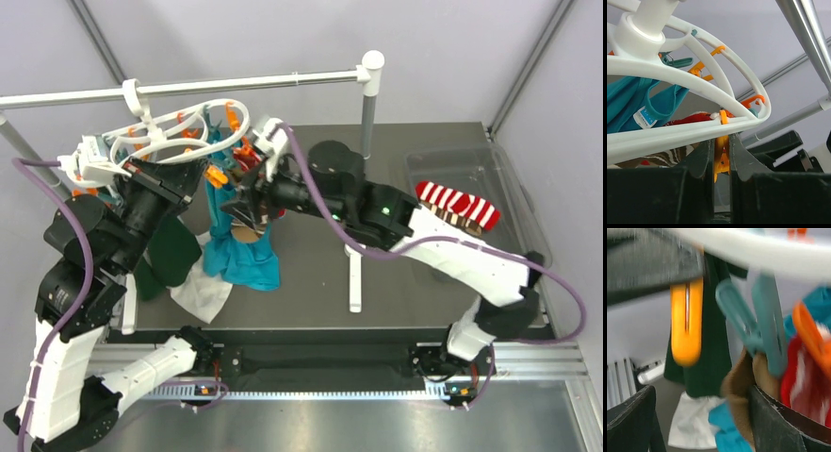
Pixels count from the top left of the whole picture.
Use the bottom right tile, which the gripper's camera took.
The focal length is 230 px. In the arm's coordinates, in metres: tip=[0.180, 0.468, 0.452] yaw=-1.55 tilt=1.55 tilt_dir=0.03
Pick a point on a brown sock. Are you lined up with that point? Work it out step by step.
Brown sock: at (738, 386)
Going straight down, the gripper lands at: (701, 389)
Gap right in the image ≈ 0.023 m
Gap up in the image ≈ -0.004 m
Image right, in the arm's axes = (cos(yaw), sin(yaw)) = (cos(-1.55), sin(-1.55)) = (0.021, -1.000)
Image up, in the arm's axes = (-sin(yaw), cos(yaw)) = (1.000, 0.021)
Move = gap right × image right + gap up × image up = 0.023 × (0.021, -1.000) + (-0.004) × (1.000, 0.021) = (-0.004, -0.023) m
Goal = tip + move = (0.180, 0.468) + (-0.004, -0.023) = (0.176, 0.445) m
Length of the move = √((-0.004)² + (-0.023)²) = 0.023 m
Lined up (within 0.02 m)? 0.023 ≥ 0.02, so no
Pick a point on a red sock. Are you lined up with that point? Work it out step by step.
Red sock: at (810, 386)
Going straight down, the gripper lands at: (701, 389)
Gap right in the image ≈ 0.062 m
Gap up in the image ≈ -0.011 m
Image right, in the arm's axes = (cos(yaw), sin(yaw)) = (cos(-1.55), sin(-1.55)) = (0.021, -1.000)
Image up, in the arm's axes = (-sin(yaw), cos(yaw)) = (1.000, 0.021)
Move = gap right × image right + gap up × image up = 0.062 × (0.021, -1.000) + (-0.011) × (1.000, 0.021) = (-0.010, -0.062) m
Goal = tip + move = (0.180, 0.468) + (-0.010, -0.062) = (0.170, 0.406) m
Length of the move = √((-0.010)² + (-0.062)²) = 0.063 m
Lined up (within 0.02 m)? 0.063 ≥ 0.02, so no
